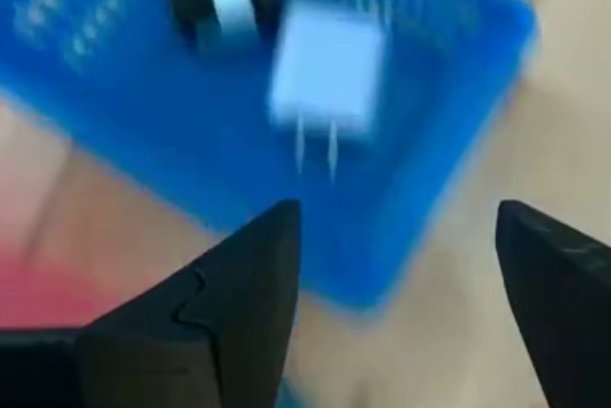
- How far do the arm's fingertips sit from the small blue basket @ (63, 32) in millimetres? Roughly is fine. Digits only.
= 156
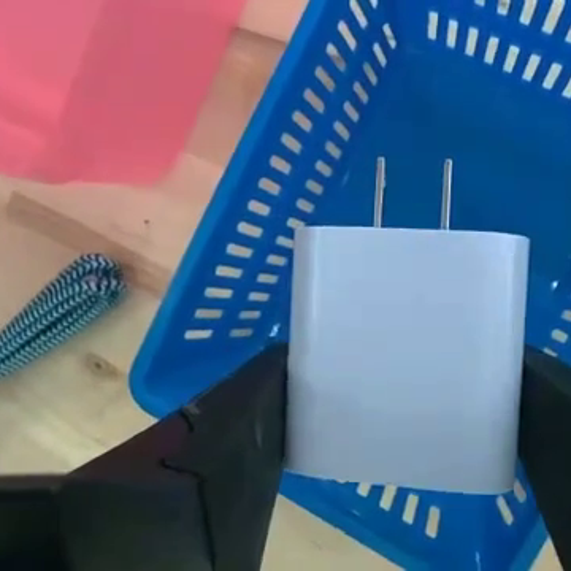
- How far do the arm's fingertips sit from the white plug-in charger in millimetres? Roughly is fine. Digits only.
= 27
